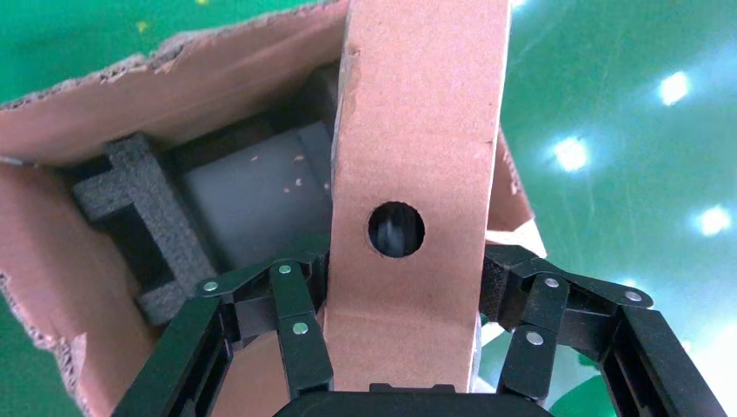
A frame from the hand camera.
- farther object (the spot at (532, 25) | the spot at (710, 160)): The spot at (710, 160).
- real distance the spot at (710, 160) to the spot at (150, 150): 98.0cm.
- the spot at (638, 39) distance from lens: 66.8cm.
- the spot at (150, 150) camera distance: 41.2cm.
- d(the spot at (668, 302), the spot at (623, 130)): 37.1cm.
